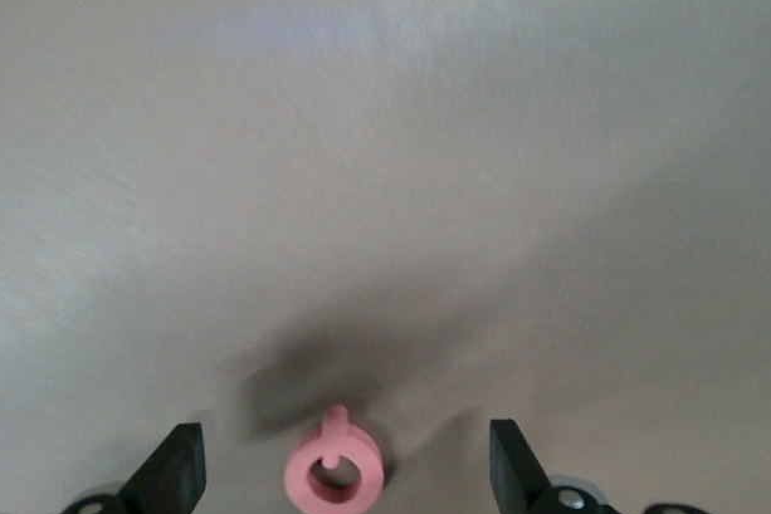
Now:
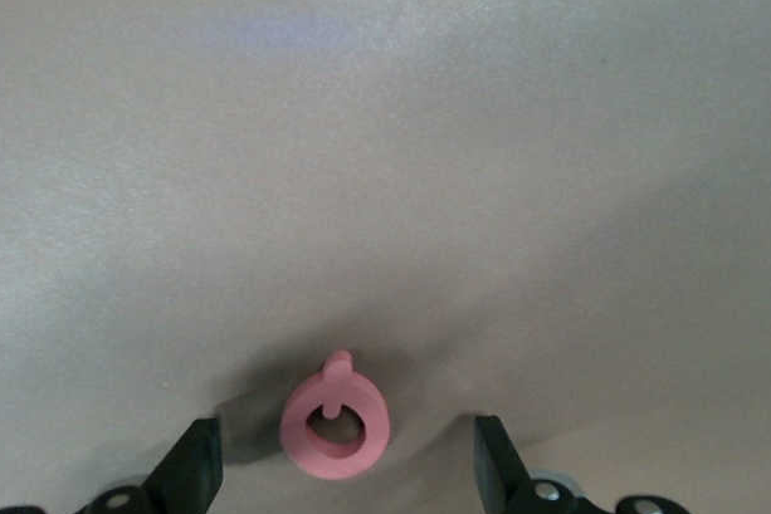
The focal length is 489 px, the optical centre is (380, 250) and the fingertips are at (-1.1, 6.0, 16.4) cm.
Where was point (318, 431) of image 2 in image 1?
[318, 476]
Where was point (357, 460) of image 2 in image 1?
[356, 504]
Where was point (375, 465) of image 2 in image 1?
[373, 507]
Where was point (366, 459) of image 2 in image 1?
[364, 503]
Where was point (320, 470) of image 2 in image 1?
out of view
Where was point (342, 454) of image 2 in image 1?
[341, 498]
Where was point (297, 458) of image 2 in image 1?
[300, 504]
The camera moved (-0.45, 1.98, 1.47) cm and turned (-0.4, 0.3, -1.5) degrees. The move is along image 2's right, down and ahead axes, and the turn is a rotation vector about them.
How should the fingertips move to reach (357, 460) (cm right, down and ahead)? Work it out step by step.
Match in image 1: (356, 504)
Lens distortion: small
With the camera's turn undone = (356, 504) rotated by (0.4, -0.3, 1.5) degrees = (347, 499)
Disparity in y = 499 − 460 = 39 px
Pixels from centre = 499 − 250 = 249 px
Depth = (focal length × move down − pixels from centre × move ahead) / disparity = (489 × 1.98 − 249 × 1.47) / 39 = (968.22 − 366.03) / 39 = 602.19 / 39 = 15.4 cm
Right of the camera = (x − centre x) × depth / focal length = (357 − 380) × 15.4 / 489 = -0.7 cm
Down from the camera = (y − centre y) × depth / focal length = (460 − 250) × 15.4 / 489 = 6.6 cm
Offset = (right, down, depth) − fingertips = (-0.7, 6.6, 15.4) − (-1.1, 6.0, 16.4) = (0.4, 0.6, -1.0) cm
Is that point where the fingertips would close? yes
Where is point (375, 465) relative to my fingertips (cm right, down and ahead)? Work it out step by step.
Match in image 1: (373, 507)
Lens distortion: small
With the camera's turn undone = (373, 507) rotated by (0.4, -0.3, 1.5) degrees = (364, 502)
Disparity in y = 502 − 465 = 37 px
Pixels from centre = 502 − 250 = 252 px
Depth = (focal length × move down − pixels from centre × move ahead) / disparity = (489 × 1.98 − 252 × 1.47) / 37 = (968.22 − 370.44) / 37 = 597.78 / 37 = 16.2 cm
Right of the camera = (x − centre x) × depth / focal length = (375 − 380) × 16.2 / 489 = -0.2 cm
Down from the camera = (y − centre y) × depth / focal length = (465 − 250) × 16.2 / 489 = 7.1 cm
Offset = (right, down, depth) − fingertips = (-0.2, 7.1, 16.2) − (-1.1, 6.0, 16.4) = (0.9, 1.1, -0.2) cm
Is that point where the fingertips would close? maybe
